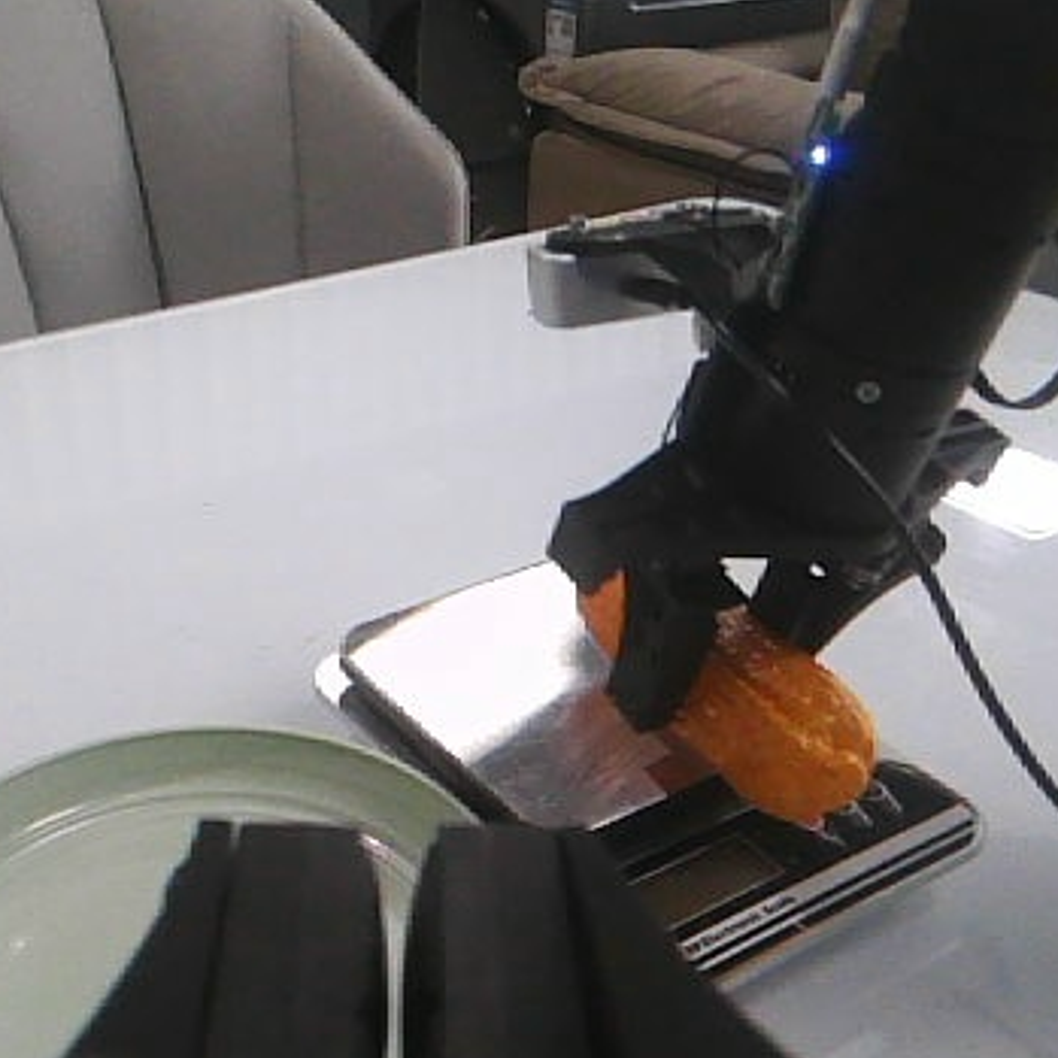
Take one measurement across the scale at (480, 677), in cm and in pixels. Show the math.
Real size ≈ 19.9 cm
Edge pixels: (368, 622), (865, 900)
Size in the image = sqrt((865 - 368)^2 + (900 - 622)^2) = 569 px
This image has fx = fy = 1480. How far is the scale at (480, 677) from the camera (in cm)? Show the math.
Depth = focal length * real size / size in the image = 1480 * 19.9 / 569 = 51.8 cm
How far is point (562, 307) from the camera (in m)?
0.435
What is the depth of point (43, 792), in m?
0.490
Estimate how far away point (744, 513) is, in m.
0.408
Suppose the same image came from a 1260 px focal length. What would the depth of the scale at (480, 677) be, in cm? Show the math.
Depth = focal length * real size / size in the image = 1260 * 19.9 / 569 = 44.1 cm
